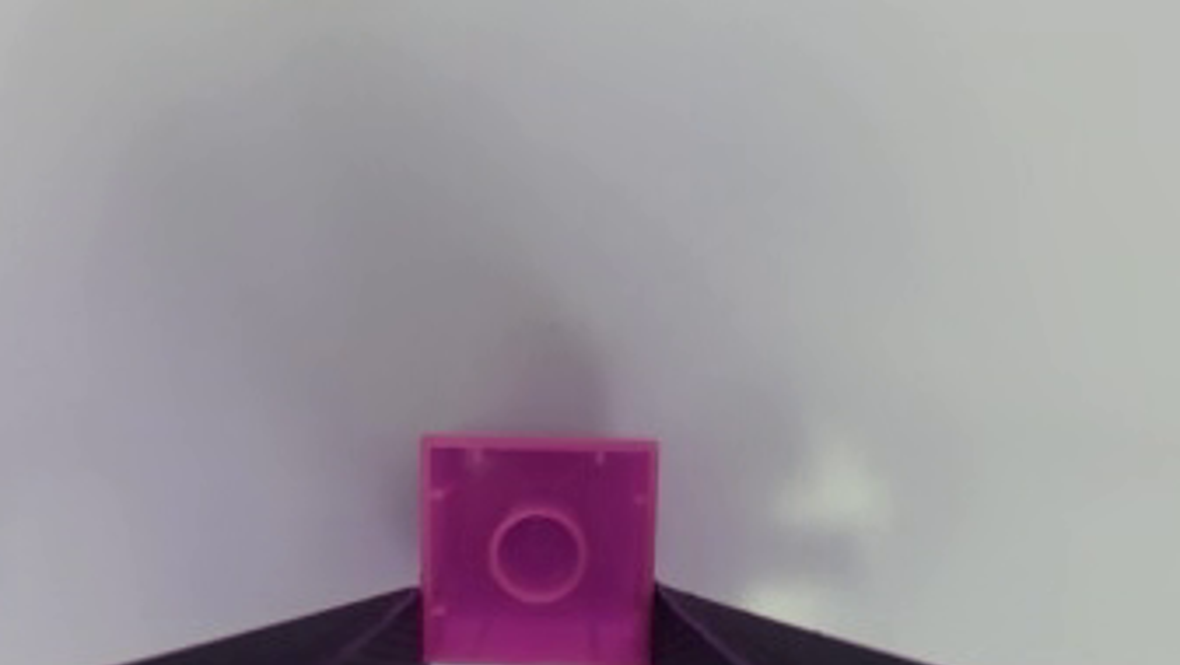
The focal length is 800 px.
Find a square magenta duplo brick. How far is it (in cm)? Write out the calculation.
Position in the image: (533, 502)
Edge pixels: (426, 549), (653, 555)
Span in the image = sqrt((653 - 426)**2 + (555 - 549)**2) = 227 px
Real span ~ 2.9 cm
Distance from the camera = focal length * real span / span in the image = 800 * 2.9 / 227 = 10.2 cm
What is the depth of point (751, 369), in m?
0.127
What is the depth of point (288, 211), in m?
0.130
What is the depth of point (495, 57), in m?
0.128
